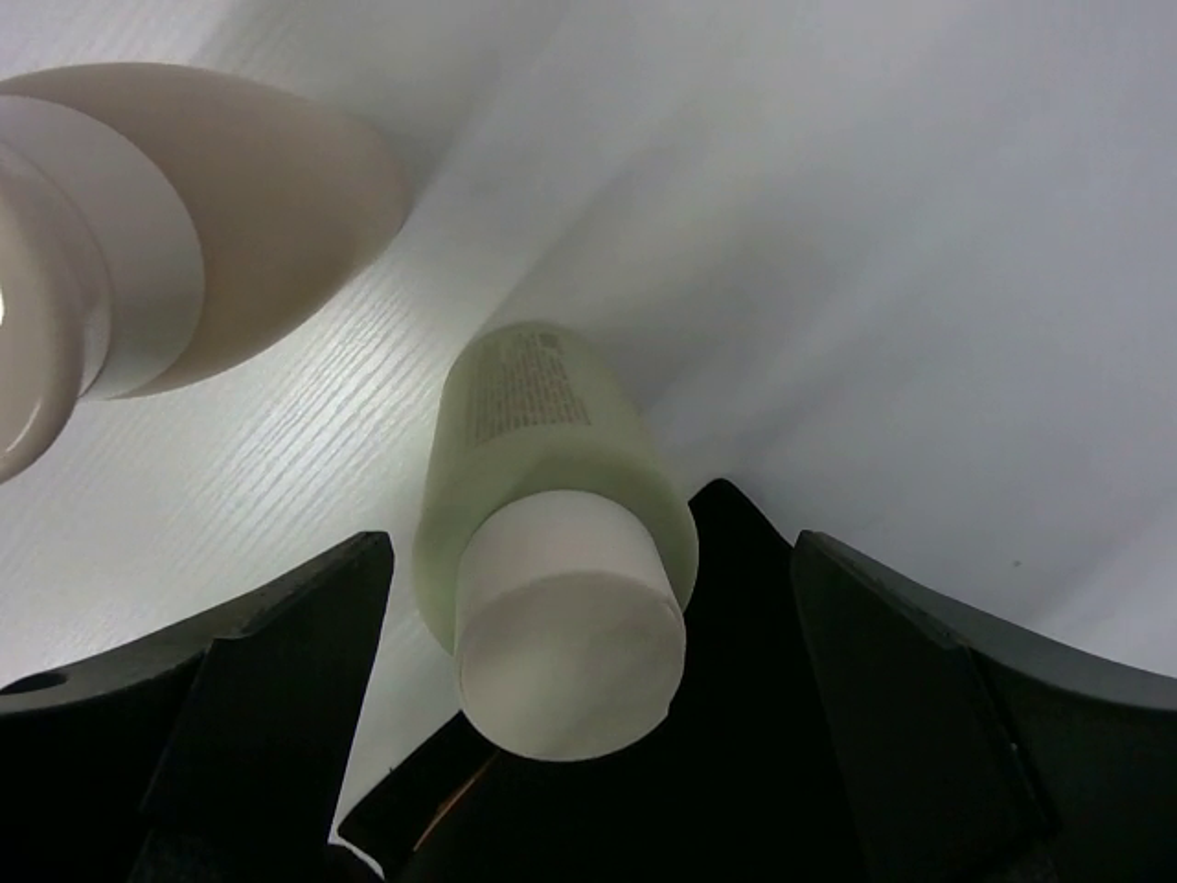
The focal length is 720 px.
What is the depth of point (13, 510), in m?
0.27
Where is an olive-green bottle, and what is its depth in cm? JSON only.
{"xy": [543, 460], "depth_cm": 15.8}
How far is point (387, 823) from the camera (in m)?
0.34
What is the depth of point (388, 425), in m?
0.28
